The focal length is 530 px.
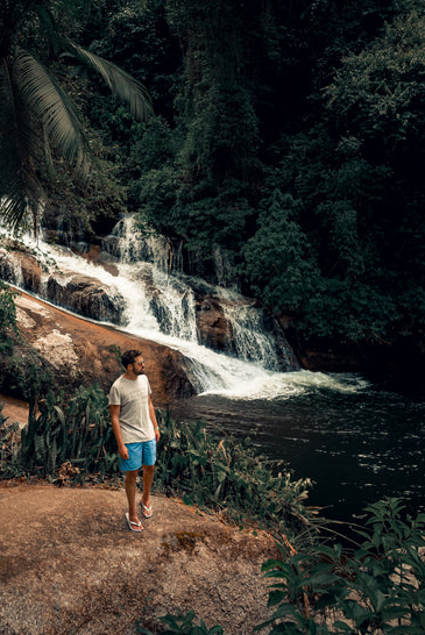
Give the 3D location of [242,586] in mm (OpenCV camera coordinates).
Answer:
(227, 2001, 4175)

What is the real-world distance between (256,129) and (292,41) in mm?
4717

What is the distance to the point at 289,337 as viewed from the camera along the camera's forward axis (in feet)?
52.7

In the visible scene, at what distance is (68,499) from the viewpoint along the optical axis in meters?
5.02

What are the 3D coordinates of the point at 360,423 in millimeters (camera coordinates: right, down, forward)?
(3016, 2152, 11065)

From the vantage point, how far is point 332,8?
62.4ft

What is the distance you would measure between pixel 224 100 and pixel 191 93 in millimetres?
2918

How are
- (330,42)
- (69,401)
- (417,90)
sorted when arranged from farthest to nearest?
(330,42)
(417,90)
(69,401)

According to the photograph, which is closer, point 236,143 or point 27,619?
point 27,619

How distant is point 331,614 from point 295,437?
20.0 ft

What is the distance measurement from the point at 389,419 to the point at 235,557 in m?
7.97

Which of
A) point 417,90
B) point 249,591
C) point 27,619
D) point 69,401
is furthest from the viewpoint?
point 417,90

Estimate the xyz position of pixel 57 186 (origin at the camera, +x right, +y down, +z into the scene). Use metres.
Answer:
(-3.28, -2.78, 11.13)

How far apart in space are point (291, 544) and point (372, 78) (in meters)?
15.1

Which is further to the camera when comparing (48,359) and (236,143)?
(236,143)

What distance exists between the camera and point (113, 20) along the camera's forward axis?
71.2ft

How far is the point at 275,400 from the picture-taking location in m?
12.3

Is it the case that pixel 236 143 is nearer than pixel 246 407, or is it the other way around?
pixel 246 407

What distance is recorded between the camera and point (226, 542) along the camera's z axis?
4613 millimetres

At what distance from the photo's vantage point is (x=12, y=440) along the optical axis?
20.2ft

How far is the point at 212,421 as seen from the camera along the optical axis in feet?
34.6

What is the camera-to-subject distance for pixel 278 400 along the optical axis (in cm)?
1236

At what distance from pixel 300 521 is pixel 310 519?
0.10 meters
